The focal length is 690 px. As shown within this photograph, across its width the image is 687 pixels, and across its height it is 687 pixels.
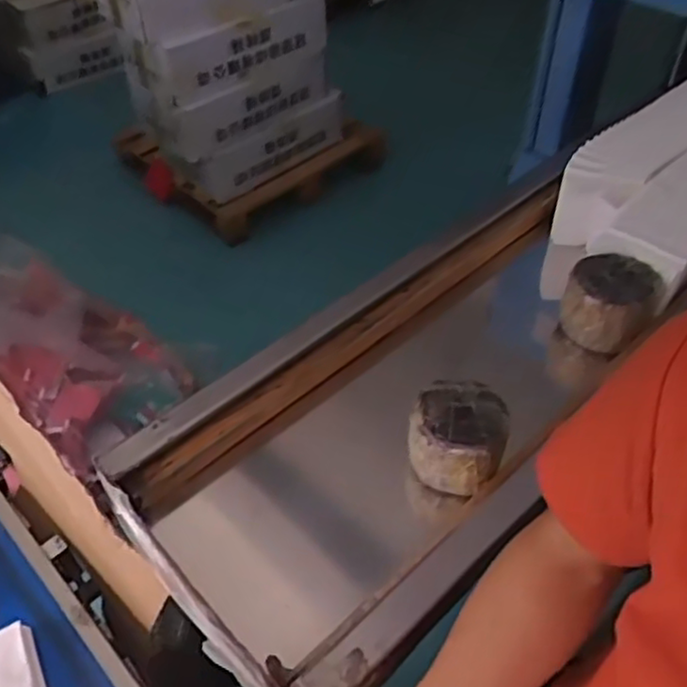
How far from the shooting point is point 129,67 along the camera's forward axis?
2.32 meters

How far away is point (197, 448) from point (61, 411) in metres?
1.05

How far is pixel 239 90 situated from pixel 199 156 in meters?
0.27

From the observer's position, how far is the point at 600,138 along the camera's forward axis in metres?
0.92

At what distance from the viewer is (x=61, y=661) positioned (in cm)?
59.3

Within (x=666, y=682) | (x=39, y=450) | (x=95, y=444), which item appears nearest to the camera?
(x=666, y=682)

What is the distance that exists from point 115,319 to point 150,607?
1.42 metres

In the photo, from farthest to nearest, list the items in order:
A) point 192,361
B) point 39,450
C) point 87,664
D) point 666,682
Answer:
point 192,361 > point 39,450 > point 87,664 > point 666,682

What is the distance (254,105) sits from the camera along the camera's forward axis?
2529mm

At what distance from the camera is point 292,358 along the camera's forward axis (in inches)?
28.37

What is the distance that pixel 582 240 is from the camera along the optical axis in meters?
0.92

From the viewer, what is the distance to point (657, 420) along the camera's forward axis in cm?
28.3

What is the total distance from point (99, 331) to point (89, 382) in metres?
0.28

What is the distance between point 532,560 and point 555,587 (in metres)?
0.02

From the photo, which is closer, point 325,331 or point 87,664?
point 87,664

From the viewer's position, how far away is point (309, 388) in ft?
2.41

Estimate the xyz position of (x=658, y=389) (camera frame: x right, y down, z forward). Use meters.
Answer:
(0.128, 0.019, 0.280)

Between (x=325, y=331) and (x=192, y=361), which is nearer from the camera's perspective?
(x=325, y=331)

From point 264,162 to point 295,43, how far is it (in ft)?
1.48

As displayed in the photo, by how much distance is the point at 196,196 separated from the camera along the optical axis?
8.514 feet

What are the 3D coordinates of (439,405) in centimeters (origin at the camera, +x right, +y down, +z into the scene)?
(8.7, 5.6, 62.5)

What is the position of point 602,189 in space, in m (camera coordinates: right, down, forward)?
(0.318, -0.189, 0.842)
